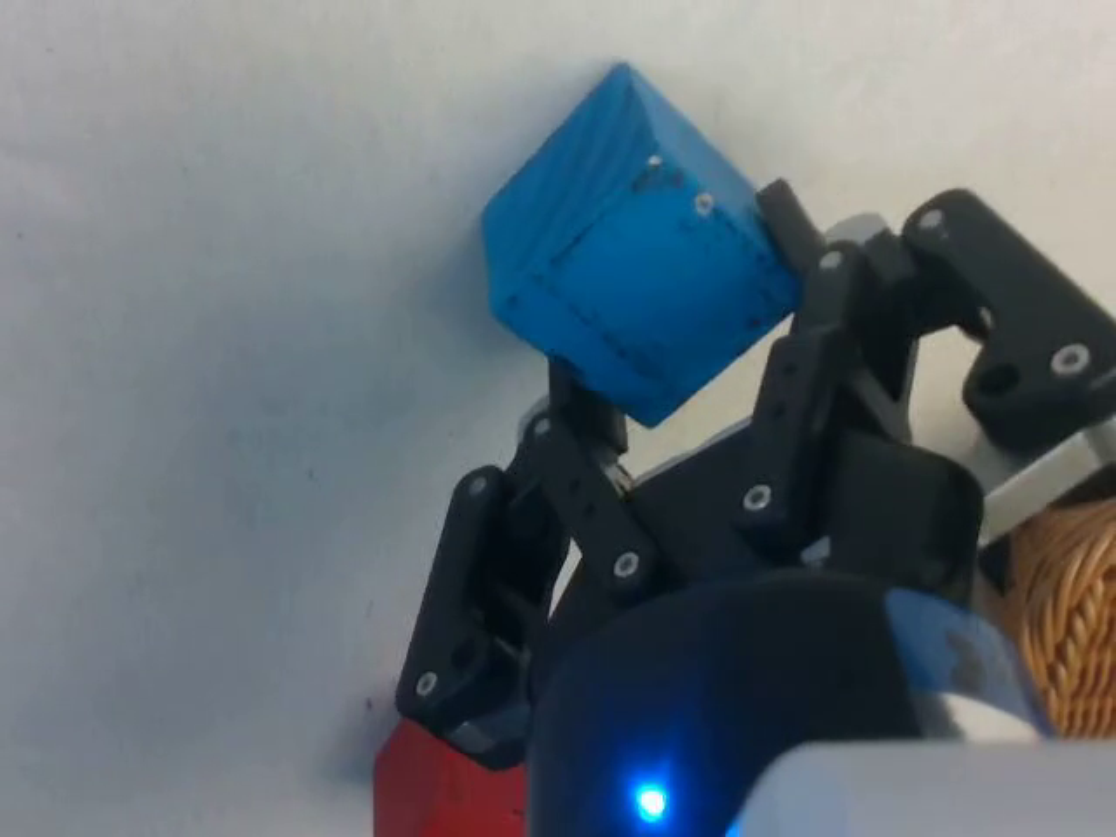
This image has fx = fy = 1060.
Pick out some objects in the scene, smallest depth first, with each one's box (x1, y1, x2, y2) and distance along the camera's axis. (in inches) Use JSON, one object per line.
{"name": "brown wicker basket", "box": [997, 500, 1116, 738], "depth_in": 10.8}
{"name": "red block", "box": [373, 722, 525, 837], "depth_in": 12.8}

